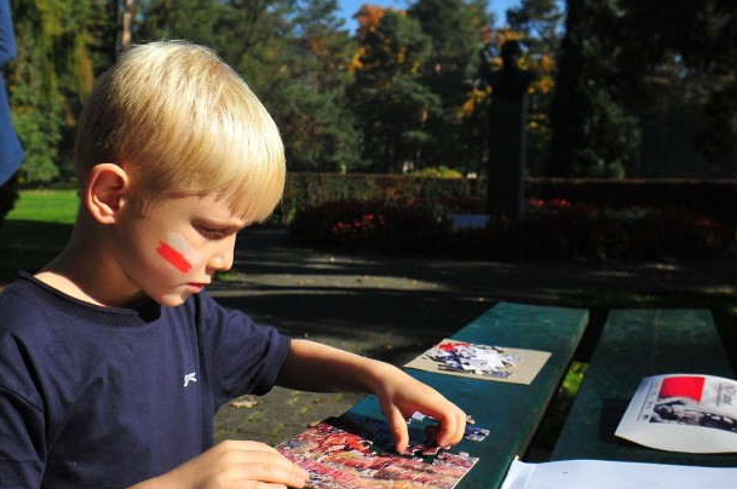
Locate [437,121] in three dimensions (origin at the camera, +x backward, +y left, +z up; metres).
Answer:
(-53.10, -4.54, 8.08)

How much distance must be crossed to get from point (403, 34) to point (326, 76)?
5932mm

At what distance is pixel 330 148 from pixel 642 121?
918 inches

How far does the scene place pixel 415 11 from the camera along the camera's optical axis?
6162 centimetres

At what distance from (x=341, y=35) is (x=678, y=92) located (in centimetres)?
2372

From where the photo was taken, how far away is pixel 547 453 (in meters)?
3.95

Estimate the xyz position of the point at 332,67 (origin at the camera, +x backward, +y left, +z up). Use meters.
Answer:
(-57.00, 2.57, 12.51)

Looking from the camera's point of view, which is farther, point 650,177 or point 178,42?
point 650,177

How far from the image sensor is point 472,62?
188 ft

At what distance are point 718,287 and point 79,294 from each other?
10213 millimetres

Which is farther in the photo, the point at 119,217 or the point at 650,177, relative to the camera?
the point at 650,177

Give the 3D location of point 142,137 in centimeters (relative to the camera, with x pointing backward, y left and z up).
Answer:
(-143, 40, 19)

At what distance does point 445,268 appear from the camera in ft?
39.5

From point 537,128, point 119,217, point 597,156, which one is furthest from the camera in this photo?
point 537,128

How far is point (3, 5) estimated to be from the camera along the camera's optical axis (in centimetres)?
371

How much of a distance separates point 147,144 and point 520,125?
15039mm

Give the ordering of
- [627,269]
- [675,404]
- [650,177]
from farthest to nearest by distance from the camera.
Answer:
[650,177] → [627,269] → [675,404]

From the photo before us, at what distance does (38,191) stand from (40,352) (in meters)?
43.4

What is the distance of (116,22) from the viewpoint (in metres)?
38.1

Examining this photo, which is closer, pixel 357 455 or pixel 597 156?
pixel 357 455

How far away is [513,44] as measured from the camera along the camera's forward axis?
16367 millimetres

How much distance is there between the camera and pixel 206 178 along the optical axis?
1.46m

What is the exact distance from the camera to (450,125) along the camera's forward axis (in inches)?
2087
